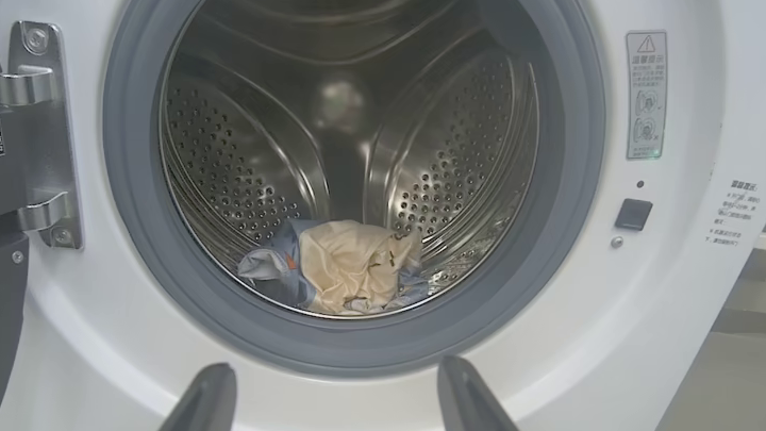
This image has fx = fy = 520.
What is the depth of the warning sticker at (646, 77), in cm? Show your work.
Real size ≈ 7.8 cm
Edge pixels: (646, 31), (646, 159)
Size in the image = 159 − 31 = 128 px
Depth = focal length × real size ÷ size in the image = 520 × 7.8 ÷ 128 = 31.7 cm
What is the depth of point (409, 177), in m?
0.637
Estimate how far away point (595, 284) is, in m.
0.383
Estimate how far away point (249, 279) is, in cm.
46.9
